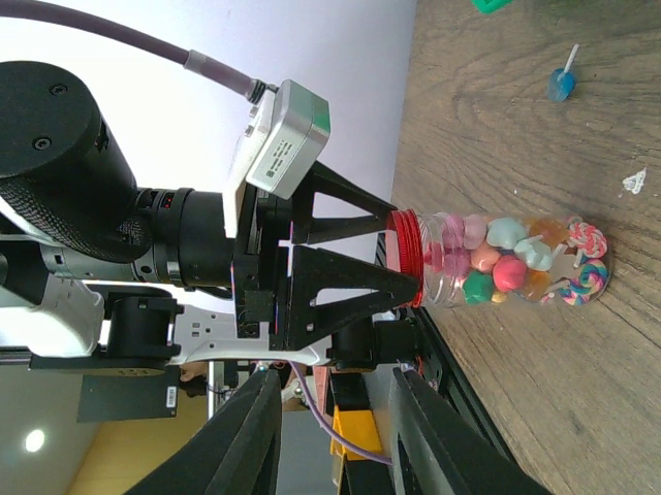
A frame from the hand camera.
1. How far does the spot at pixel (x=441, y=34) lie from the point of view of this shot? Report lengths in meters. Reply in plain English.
Depth: 0.53 meters.
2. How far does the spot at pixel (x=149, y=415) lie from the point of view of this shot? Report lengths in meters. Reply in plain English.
Roughly 1.03 meters from the viewpoint.
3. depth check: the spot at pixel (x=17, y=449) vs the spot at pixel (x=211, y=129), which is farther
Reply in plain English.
The spot at pixel (x=17, y=449) is further away.
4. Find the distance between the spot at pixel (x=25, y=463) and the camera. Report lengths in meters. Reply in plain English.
It's roughly 2.93 meters from the lens.
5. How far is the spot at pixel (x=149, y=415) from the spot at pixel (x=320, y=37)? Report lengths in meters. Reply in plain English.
Approximately 0.98 meters.
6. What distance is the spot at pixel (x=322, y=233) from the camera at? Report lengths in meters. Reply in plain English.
0.28 meters.
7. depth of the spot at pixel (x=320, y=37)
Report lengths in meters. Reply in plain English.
Roughly 0.69 meters.
